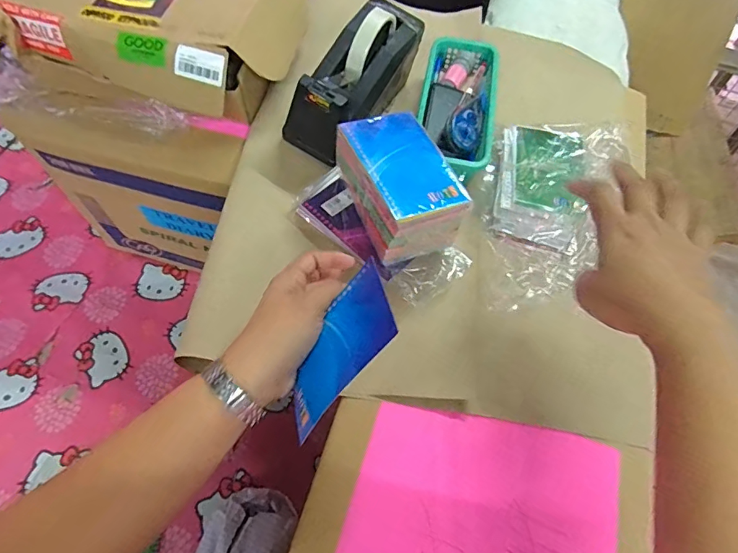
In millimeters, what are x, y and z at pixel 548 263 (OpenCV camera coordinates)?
(197, -14, 502)

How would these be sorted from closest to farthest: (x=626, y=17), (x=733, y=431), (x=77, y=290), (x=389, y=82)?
(x=733, y=431) < (x=389, y=82) < (x=77, y=290) < (x=626, y=17)

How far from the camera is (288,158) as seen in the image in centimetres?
55.2

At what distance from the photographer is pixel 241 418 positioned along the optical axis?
0.336 metres

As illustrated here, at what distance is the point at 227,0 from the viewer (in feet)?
1.678

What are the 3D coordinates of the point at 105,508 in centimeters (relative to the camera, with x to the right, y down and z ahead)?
(-16.9, 14.9, 29.8)

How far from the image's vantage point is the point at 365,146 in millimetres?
451

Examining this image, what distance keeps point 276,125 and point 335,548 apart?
0.451 meters

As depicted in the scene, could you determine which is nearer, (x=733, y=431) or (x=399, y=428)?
(x=733, y=431)

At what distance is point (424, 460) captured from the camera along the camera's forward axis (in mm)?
387

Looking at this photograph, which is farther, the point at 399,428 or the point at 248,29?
the point at 248,29

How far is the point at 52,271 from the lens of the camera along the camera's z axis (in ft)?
2.601

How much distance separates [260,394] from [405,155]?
0.265 metres

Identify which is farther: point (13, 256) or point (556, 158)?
point (13, 256)

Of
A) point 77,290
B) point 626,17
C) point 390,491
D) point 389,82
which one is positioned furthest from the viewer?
point 626,17

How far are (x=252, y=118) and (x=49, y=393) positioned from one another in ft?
1.672

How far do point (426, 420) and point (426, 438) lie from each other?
0.60 inches

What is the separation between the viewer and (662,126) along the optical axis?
1.449 metres

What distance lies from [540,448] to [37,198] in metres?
0.931

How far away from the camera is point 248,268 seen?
458 mm

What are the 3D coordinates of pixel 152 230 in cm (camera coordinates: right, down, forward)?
(-33.0, -7.0, 71.1)

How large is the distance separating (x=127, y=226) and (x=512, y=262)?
59.0cm

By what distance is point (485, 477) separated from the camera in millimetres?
380
